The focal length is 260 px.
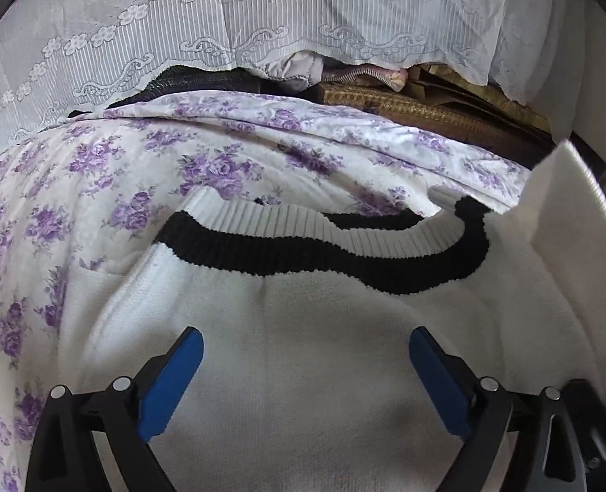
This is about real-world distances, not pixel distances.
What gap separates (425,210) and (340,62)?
317mm

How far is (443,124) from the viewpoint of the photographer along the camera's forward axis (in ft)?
1.335

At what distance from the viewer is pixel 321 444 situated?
0.287ft

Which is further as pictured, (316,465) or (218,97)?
(218,97)

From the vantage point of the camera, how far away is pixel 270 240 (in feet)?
0.504

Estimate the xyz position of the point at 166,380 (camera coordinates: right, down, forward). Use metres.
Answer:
(-0.049, 0.048, 0.074)

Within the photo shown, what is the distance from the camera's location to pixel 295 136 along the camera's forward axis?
0.227 meters

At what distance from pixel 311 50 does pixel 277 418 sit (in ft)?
1.496

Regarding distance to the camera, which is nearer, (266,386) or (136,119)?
(266,386)

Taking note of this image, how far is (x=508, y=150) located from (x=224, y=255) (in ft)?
2.110

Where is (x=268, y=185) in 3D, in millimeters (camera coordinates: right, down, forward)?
(-28, -49, 206)

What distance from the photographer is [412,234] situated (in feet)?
0.540

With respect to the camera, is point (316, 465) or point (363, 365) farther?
point (363, 365)

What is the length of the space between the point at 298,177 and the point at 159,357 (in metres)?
0.174

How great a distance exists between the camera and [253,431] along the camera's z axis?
9.0 centimetres

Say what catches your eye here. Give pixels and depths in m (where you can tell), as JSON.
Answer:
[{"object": "black band", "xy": [309, 260]}, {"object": "floral bedspread", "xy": [77, 201]}, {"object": "woven mat", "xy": [415, 104], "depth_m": 0.381}, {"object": "lace cloth", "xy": [225, 37]}]

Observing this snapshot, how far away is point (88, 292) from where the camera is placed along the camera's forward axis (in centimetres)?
12.0

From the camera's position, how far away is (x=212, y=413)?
0.094 meters
